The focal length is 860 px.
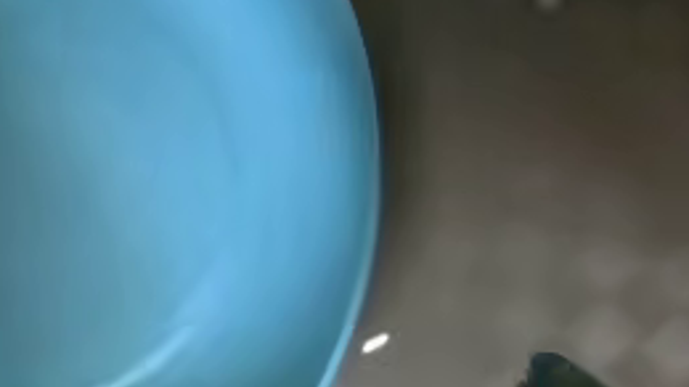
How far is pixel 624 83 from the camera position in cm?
23.5

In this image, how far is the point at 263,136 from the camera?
22.4 cm

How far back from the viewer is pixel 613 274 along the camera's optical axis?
0.229 m

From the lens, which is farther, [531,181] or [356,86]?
[531,181]

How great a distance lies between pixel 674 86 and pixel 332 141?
0.093 meters

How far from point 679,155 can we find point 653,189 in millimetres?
11

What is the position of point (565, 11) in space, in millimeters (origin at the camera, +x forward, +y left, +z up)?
(239, -59, 49)

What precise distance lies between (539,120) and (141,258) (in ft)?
0.376

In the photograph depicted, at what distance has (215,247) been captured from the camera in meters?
0.235

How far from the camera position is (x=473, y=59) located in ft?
0.789

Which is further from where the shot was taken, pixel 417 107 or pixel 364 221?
pixel 417 107

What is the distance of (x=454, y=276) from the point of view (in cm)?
23.4

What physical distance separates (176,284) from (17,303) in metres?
0.050

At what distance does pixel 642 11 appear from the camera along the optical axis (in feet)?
0.775

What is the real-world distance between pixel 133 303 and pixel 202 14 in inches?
3.26

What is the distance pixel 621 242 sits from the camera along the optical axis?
9.06 inches

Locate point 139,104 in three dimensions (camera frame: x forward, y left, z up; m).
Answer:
(0.242, 0.059, 0.025)

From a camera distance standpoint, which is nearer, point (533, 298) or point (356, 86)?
point (356, 86)

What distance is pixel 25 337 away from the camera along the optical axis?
9.57 inches

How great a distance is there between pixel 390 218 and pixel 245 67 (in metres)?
0.057

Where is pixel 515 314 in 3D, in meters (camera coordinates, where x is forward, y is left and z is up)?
(0.231, -0.042, -0.030)
